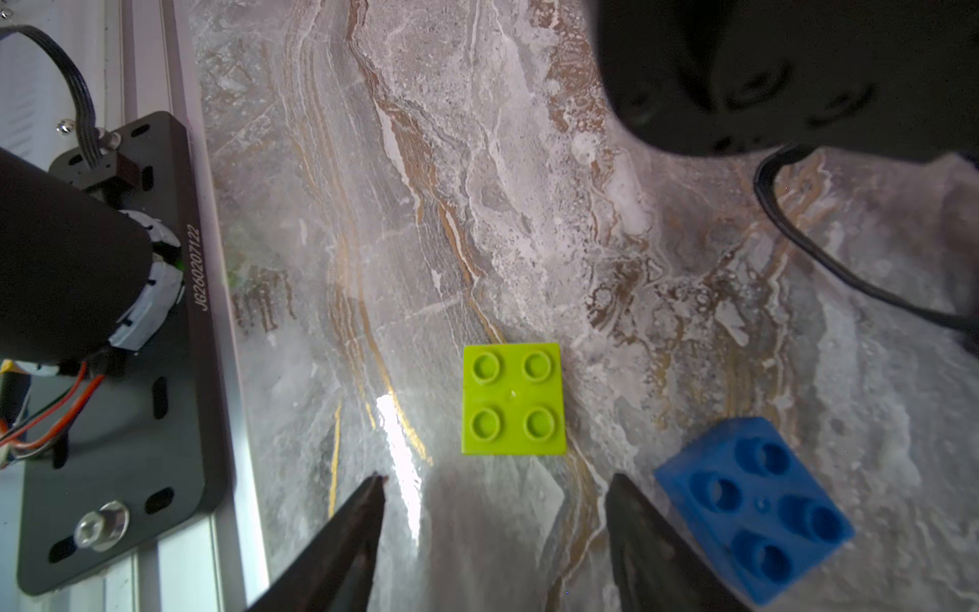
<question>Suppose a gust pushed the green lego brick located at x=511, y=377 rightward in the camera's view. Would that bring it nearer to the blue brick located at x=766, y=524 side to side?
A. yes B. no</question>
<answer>A. yes</answer>
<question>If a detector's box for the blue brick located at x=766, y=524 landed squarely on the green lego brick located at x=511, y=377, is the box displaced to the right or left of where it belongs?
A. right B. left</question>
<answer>B. left</answer>
